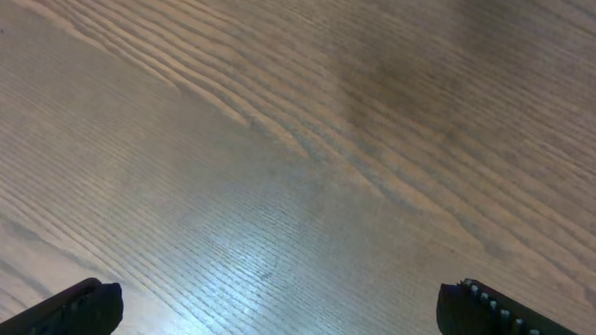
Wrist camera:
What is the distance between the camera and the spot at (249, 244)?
0.309 metres
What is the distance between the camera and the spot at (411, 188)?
0.297 metres
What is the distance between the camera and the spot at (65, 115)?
0.332 metres
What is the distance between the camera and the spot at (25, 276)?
0.329 metres
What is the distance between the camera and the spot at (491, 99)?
0.295 metres
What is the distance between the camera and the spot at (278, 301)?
0.304 metres
